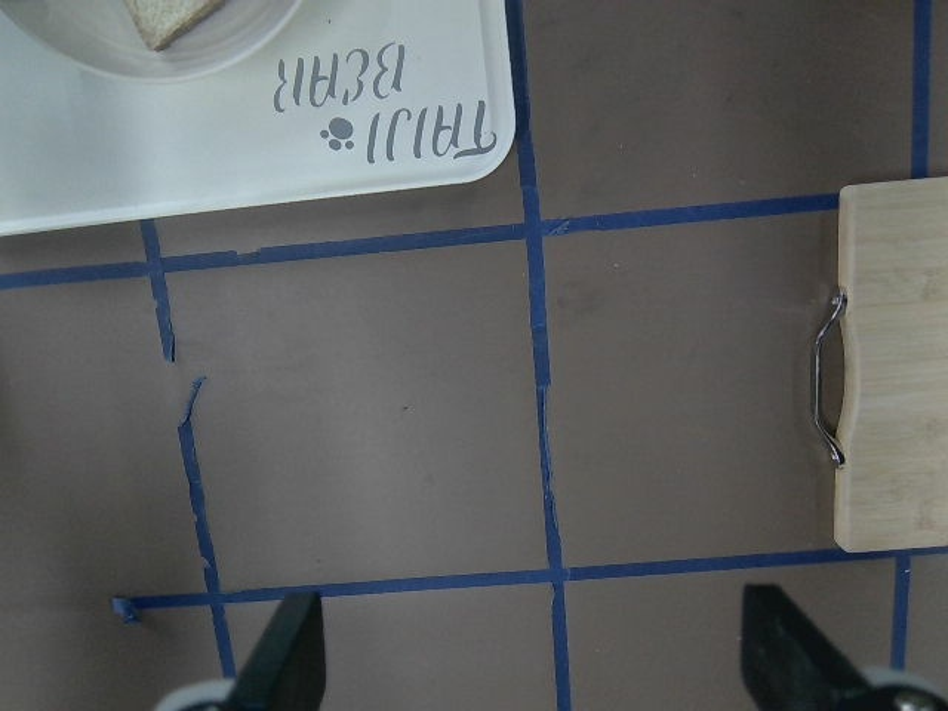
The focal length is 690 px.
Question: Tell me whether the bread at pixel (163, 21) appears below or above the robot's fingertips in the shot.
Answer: Above.

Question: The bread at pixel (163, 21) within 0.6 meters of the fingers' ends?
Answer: Yes.

